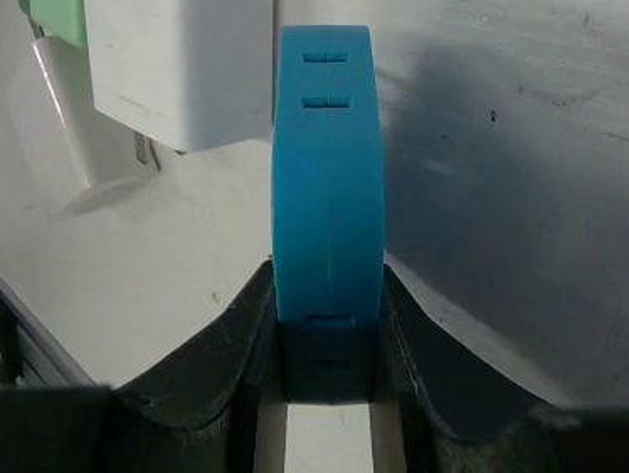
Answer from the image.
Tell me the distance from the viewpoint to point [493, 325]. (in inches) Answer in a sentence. The depth of point [493, 325] is 5.7 inches.
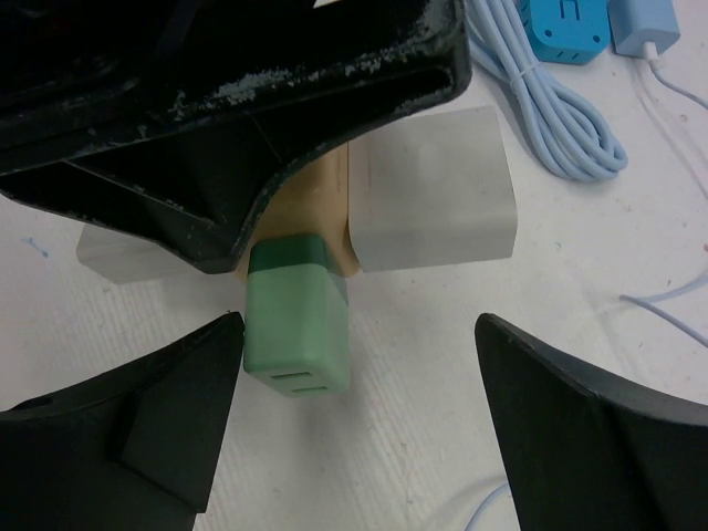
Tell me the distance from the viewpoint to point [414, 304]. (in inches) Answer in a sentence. The depth of point [414, 304] is 10.3 inches.
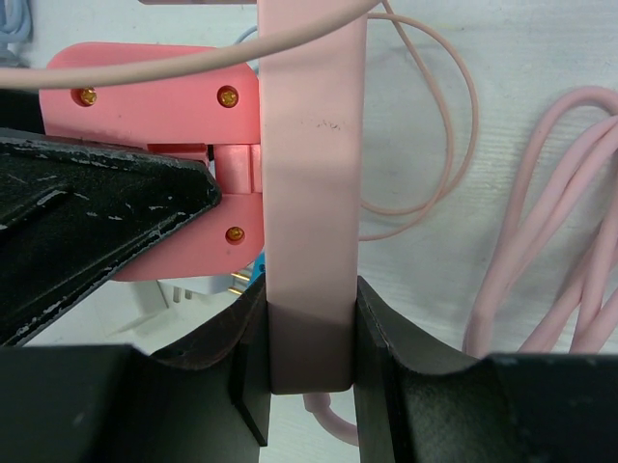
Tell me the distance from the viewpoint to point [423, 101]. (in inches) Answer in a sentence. The depth of point [423, 101] is 9.0 inches.
